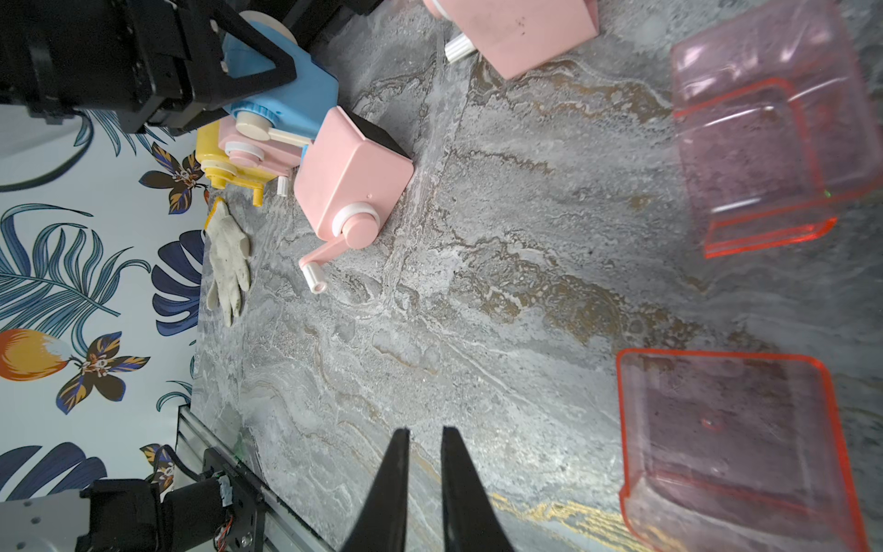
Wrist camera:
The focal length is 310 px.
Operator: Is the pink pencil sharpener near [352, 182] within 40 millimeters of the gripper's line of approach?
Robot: no
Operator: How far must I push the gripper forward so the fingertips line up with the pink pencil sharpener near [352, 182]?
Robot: approximately 155 millimeters
